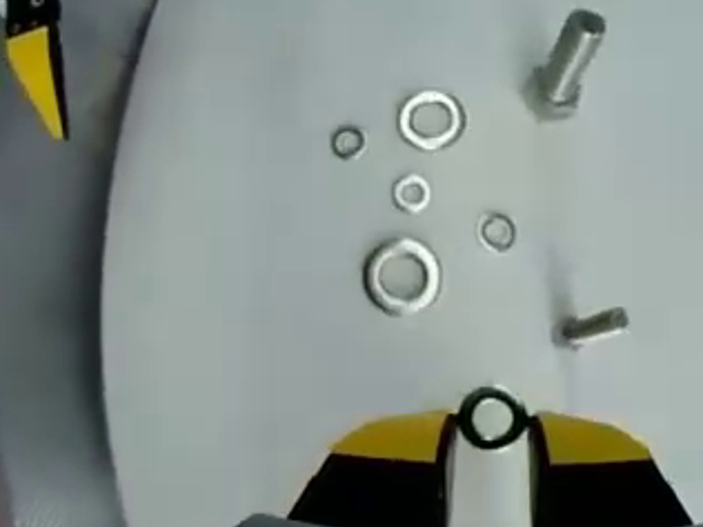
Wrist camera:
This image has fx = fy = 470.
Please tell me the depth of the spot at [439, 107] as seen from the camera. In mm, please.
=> 237 millimeters.
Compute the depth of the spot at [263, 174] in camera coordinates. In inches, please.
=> 9.5 inches.
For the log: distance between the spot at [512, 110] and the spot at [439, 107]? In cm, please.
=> 4.0 centimeters.
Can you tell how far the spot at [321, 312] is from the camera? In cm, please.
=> 22.1 centimeters.
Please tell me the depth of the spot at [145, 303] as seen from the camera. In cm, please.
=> 23.3 centimeters.
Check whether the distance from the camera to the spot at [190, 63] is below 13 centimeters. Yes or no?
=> No.
